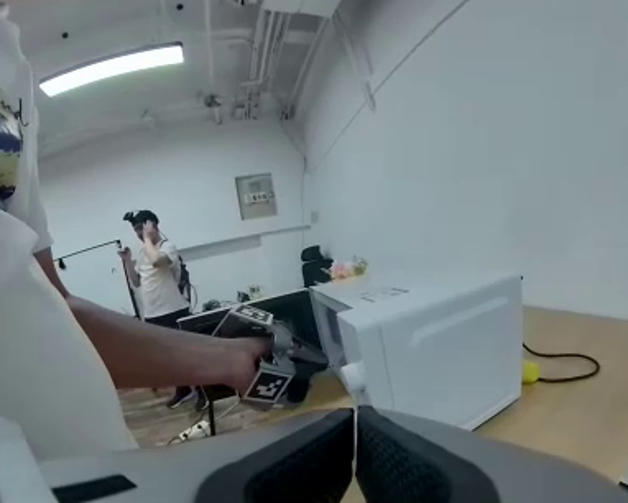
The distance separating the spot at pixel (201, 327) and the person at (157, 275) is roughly 158.1 cm.
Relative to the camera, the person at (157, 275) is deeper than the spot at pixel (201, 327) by 125.8 cm.
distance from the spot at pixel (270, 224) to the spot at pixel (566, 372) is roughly 312.8 cm
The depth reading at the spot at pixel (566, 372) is 32.3 cm.
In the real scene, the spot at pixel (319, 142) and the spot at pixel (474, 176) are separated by 201.0 cm, point to point.
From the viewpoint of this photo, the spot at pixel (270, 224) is 319.8 cm away.
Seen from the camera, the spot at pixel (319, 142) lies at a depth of 265.5 cm.
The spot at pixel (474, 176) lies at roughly 94.7 cm from the camera.
